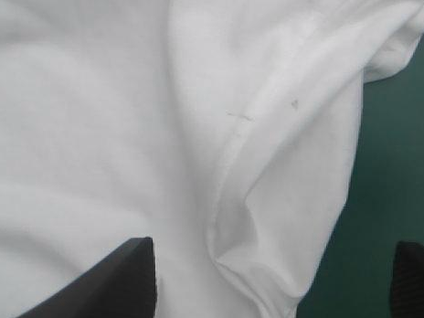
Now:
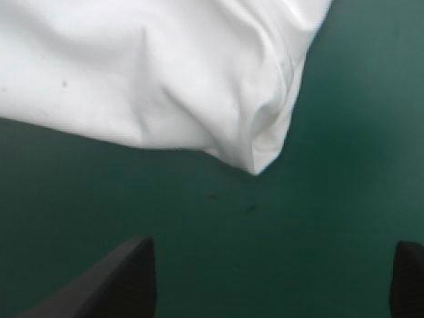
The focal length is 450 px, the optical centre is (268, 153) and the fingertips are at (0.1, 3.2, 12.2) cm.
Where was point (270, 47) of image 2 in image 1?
[267, 317]
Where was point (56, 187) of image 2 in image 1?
out of view
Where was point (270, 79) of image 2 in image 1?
out of view
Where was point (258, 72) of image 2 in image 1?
out of view
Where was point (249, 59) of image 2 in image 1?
out of view
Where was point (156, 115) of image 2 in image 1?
out of view
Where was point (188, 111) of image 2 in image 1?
out of view
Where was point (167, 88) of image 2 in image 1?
out of view
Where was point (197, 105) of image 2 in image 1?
out of view
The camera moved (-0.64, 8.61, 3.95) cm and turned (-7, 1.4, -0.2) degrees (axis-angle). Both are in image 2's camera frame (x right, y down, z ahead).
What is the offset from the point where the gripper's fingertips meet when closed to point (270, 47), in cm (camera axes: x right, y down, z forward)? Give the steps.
Match in image 1: (267, 317)
Lens distortion: small
Corrected for the turn = (267, 317) rotated by (7, -1.4, 0.2) degrees = (256, 257)
Shift in y = 257 - 47 = 210 px
Pixels from centre = 257 - 153 = 104 px
Depth = (focal length × move down - pixels from centre × move ahead) / shift = (450 × 8.61 - 104 × 3.95) / 210 = (3874.5 - 410.8) / 210 = 3463.7 / 210 = 16.5 cm
Right of the camera = (x - centre x) × depth / focal length = (270 - 268) × 16.5 / 450 = 0.1 cm
Down from the camera = (y - centre y) × depth / focal length = (47 - 153) × 16.5 / 450 = -3.9 cm
Offset = (right, down, depth) - fingertips = (0.1, -3.9, 16.5) - (0.1, 3.2, 12.2) = (0.0, -7.1, 4.3) cm
Between the fingers? no
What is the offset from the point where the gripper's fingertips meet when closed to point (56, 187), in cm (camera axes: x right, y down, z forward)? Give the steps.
Match in image 1: out of view, so can't triangulate
Estimated depth ≈ 22.0 cm
Right of the camera = (x - centre x) × depth / focal length = (56 - 268) × 22.0 / 450 = -10.4 cm
Down from the camera = (y - centre y) × depth / focal length = (187 - 153) × 22.0 / 450 = 1.7 cm
Offset = (right, down, depth) - fingertips = (-10.4, 1.7, 22.0) - (0.1, 3.2, 12.2) = (-10.5, -1.5, 9.8) cm
Between the fingers? no
